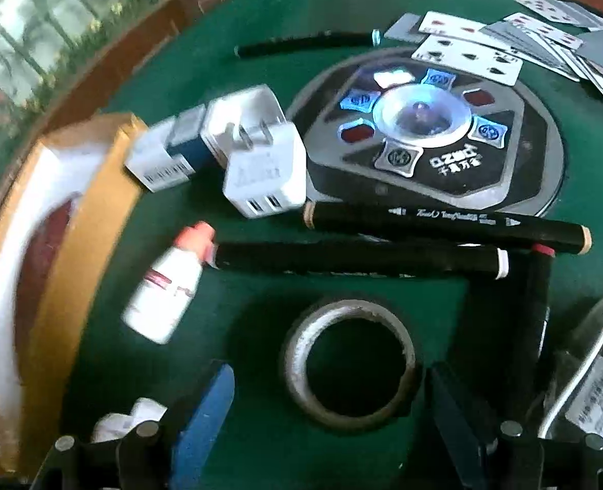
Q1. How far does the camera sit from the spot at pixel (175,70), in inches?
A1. The depth is 13.4 in.

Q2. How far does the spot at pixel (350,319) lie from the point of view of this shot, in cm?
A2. Roughly 14.0 cm.

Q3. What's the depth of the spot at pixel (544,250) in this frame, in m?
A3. The camera is 0.113 m from the spot at pixel (544,250).

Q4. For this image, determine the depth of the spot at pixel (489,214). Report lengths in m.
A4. Roughly 0.127 m.

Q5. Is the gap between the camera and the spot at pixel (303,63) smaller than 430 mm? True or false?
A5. True

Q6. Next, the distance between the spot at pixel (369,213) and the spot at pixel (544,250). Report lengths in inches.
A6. About 3.4 in apart.

